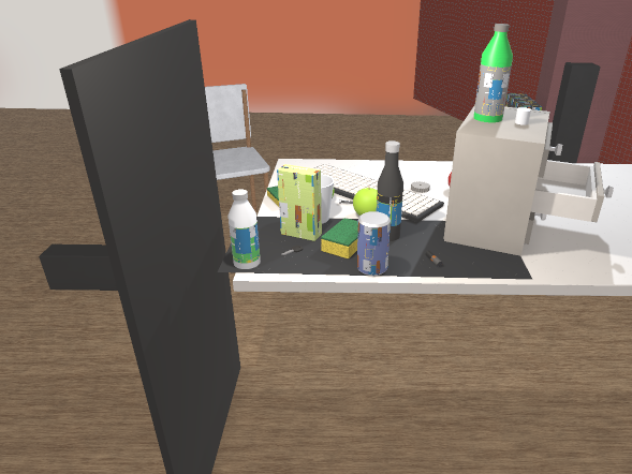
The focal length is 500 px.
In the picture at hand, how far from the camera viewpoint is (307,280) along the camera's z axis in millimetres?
1039

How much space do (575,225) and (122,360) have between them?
1.874 meters

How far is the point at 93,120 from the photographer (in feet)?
3.025

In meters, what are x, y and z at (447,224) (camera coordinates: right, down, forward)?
(0.308, -0.029, 1.144)

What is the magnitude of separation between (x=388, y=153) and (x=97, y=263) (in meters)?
1.989

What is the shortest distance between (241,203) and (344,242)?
0.780 ft

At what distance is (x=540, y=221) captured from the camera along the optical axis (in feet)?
4.087

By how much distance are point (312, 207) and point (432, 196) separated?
0.422 meters

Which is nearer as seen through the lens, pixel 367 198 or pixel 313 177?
pixel 313 177

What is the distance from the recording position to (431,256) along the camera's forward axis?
1.084m

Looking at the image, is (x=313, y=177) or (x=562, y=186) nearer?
(x=313, y=177)

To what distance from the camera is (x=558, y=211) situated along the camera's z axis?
1.047 metres

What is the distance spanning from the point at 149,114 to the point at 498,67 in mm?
779

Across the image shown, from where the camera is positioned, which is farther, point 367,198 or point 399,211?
point 367,198

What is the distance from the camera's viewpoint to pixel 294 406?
195.3 centimetres

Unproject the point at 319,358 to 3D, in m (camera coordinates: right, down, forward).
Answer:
(0.017, 0.531, 2.182)

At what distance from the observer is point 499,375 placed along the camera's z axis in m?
2.049

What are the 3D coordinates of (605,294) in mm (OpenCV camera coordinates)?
(610, 121, 1005)

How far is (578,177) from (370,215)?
569mm

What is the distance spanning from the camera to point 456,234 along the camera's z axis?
1145 mm

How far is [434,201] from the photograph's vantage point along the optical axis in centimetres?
132.3
